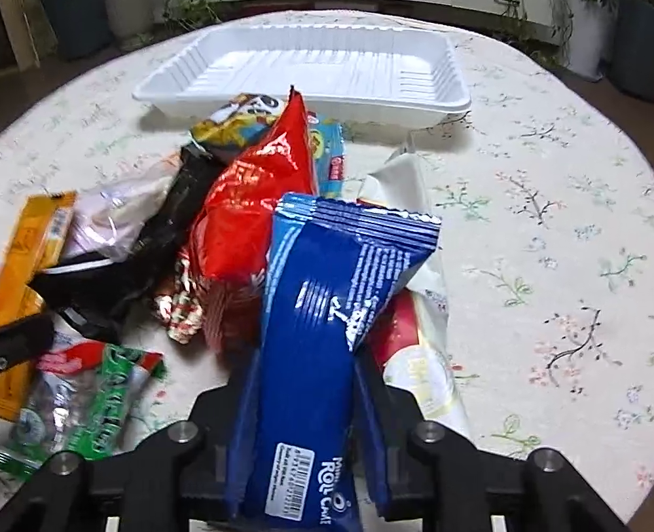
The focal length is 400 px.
How far is the red bag at x=250, y=207 from where the picture was taken?
about 15.0 cm

How far is the blue roll-cake packet at x=321, y=344 from where the picture was taken?
about 11.9 cm

How far is the green packet at x=85, y=402 from where the picture was taken?
about 13.6 cm

How far is the empty white tray at x=321, y=61 from where the picture was taken?
about 37.7 cm

